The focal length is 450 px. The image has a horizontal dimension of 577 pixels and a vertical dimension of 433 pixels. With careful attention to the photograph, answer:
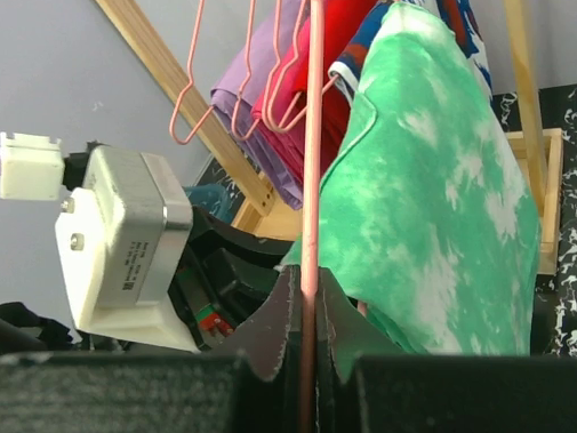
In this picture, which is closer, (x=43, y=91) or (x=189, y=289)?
(x=189, y=289)

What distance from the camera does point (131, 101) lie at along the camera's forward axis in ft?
3.612

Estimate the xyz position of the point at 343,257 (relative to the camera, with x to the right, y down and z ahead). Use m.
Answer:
(0.025, 0.019, 0.205)

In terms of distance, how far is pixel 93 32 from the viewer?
3.339ft

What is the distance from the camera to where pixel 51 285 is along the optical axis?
95.0cm

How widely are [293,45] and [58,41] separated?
25.02 inches

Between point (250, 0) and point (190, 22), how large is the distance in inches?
7.38

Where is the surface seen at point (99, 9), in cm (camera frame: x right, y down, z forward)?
(-42.5, -46.8, 103.0)

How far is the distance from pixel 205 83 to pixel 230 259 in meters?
1.035

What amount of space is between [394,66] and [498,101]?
2.207 ft

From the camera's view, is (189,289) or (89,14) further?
(89,14)

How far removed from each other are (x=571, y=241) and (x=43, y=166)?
653mm

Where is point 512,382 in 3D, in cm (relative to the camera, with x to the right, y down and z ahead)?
(1.7, 1.2, 3.2)

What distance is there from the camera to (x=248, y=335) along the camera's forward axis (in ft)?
0.290

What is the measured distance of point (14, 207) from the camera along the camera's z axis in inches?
35.16

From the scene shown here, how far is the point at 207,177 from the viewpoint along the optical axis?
1.154 metres

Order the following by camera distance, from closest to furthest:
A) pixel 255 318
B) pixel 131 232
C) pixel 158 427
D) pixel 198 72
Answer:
pixel 158 427 < pixel 255 318 < pixel 131 232 < pixel 198 72

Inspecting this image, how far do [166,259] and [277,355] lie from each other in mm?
83

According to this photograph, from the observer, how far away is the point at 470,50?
1.893 ft

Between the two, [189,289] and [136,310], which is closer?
[136,310]

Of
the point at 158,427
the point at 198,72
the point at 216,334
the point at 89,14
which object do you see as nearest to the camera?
the point at 158,427

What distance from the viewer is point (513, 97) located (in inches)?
32.85

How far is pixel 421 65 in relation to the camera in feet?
0.953
